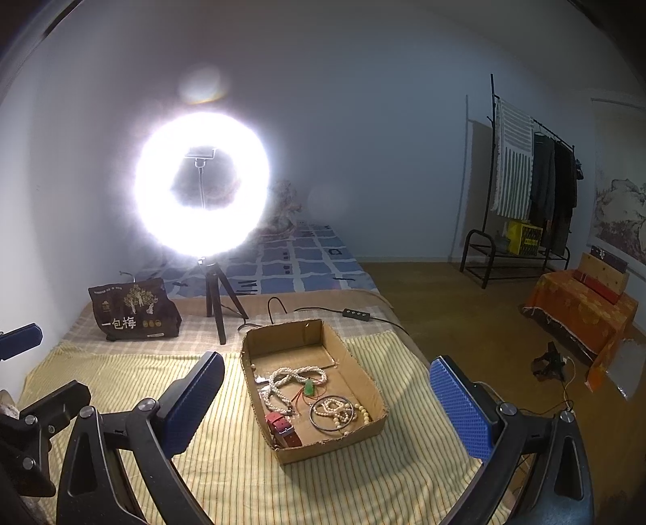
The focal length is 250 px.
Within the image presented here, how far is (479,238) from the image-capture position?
1888mm

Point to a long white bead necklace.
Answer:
[297,378]

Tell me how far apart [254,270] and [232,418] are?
2.200ft

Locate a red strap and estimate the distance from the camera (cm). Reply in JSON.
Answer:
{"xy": [283, 428], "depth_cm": 27.2}

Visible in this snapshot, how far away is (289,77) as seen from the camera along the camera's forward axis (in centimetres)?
129.5

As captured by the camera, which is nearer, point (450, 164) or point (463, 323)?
point (463, 323)

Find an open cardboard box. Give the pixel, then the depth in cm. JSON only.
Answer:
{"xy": [283, 339], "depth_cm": 49.2}

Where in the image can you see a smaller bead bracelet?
(335,408)

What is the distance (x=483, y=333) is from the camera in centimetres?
110.6

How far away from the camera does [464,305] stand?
4.513 ft

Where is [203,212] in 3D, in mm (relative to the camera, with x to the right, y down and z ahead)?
(-248, -138, 449)

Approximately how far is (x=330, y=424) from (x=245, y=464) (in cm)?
14.5

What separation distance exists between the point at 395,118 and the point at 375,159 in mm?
383

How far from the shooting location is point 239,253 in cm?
112.0

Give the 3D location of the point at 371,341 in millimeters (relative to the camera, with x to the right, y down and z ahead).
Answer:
(102, 134, 534)

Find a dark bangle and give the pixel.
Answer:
(319, 422)

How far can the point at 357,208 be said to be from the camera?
5.906 feet

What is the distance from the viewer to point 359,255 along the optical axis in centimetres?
196.9

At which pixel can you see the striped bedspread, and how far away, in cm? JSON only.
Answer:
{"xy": [226, 477], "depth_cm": 24.0}

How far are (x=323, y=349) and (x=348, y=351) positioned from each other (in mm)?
98

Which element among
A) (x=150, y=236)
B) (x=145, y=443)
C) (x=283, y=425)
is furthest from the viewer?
(x=150, y=236)

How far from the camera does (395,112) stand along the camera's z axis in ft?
4.921

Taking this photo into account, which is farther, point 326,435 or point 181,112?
point 181,112
